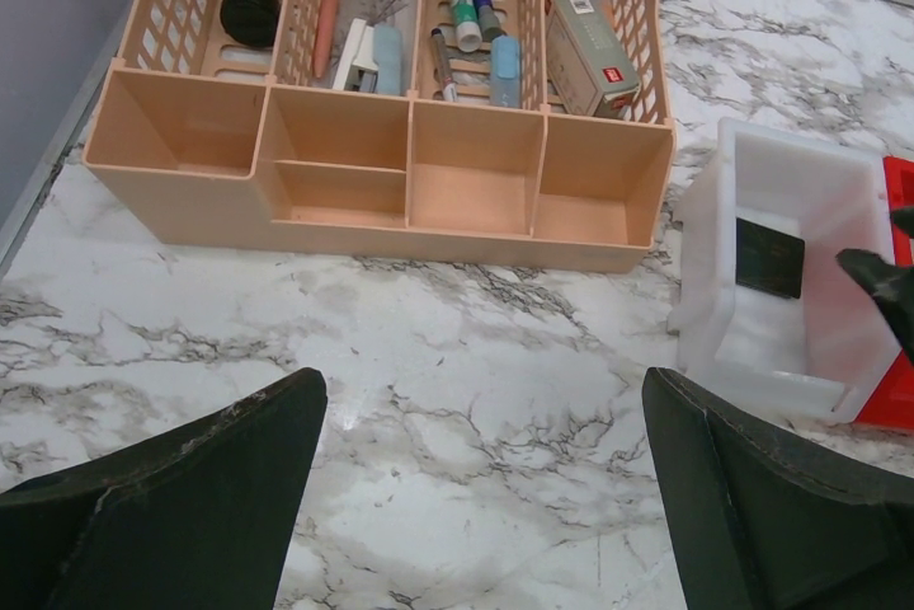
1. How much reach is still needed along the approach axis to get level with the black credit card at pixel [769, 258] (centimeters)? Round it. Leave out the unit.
22
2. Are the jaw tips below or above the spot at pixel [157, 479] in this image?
above
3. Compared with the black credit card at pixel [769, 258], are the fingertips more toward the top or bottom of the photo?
bottom
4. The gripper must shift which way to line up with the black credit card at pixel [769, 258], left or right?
right
